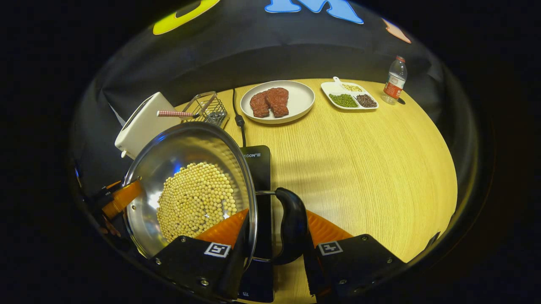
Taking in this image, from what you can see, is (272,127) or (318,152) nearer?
(318,152)

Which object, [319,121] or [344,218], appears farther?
[319,121]

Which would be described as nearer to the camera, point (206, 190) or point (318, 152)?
point (206, 190)

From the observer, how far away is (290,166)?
0.838 ft

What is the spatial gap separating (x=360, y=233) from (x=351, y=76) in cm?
57.5

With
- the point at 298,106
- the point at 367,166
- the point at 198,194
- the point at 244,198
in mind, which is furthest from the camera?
the point at 298,106

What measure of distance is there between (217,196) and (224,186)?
19mm

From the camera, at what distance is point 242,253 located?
68mm

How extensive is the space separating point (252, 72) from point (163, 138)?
1.281 ft

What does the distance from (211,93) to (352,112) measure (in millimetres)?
371

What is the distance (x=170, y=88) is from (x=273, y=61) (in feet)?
1.434

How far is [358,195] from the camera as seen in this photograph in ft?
0.646

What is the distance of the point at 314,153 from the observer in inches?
10.32

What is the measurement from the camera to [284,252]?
8.0 cm

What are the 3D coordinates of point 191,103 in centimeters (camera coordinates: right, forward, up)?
(-20.6, 28.4, 15.1)

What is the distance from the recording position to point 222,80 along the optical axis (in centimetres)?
41.2

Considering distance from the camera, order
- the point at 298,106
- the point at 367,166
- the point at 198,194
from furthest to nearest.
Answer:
the point at 298,106
the point at 367,166
the point at 198,194

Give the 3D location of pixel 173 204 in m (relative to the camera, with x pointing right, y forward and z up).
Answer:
(-0.168, 0.173, -0.095)

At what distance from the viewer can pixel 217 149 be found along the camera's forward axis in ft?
0.588

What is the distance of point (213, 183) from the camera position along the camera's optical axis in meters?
0.186

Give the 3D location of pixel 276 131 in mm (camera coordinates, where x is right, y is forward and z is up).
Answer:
(12, 310, 63)

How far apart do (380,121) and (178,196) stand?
19.38 inches

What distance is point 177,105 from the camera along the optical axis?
1.589ft
